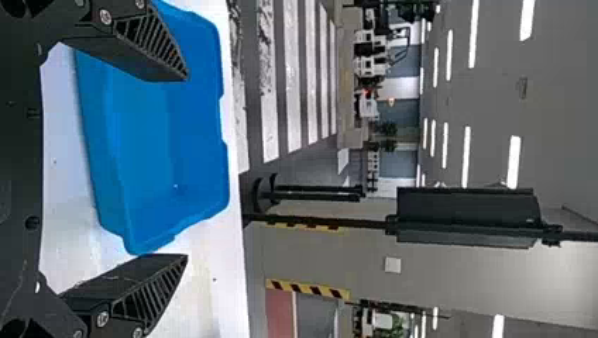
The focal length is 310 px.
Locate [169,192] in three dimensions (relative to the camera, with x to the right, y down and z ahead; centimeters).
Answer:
(-22.3, 4.2, 52.4)

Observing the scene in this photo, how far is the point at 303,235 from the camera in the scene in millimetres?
2701

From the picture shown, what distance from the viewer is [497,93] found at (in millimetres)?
4534

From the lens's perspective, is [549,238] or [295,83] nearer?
[549,238]

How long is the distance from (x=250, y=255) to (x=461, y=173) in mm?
5241

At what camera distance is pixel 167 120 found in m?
0.525

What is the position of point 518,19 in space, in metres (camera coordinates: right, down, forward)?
(2.836, -1.936, 3.914)

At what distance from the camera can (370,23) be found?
8.688 m

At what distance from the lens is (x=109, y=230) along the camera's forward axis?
1.230 feet

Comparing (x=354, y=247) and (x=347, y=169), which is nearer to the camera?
(x=354, y=247)

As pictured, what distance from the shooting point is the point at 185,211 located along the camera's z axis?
482mm

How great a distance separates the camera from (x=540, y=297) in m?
2.234

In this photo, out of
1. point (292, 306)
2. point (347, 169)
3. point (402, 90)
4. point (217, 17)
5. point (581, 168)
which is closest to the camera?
point (217, 17)

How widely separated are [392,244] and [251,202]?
1226 millimetres

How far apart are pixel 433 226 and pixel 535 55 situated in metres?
3.094

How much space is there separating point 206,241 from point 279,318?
305.9cm

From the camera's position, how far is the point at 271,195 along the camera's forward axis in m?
2.778

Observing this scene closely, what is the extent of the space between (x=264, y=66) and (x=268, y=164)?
35.96 inches

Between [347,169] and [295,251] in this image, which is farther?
[347,169]

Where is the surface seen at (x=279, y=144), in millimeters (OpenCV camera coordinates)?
(-207, -251, 3258)

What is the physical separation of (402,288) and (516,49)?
3.490 metres

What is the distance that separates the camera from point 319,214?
2773 millimetres

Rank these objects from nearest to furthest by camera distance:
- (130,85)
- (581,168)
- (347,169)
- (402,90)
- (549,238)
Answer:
(130,85), (549,238), (581,168), (347,169), (402,90)
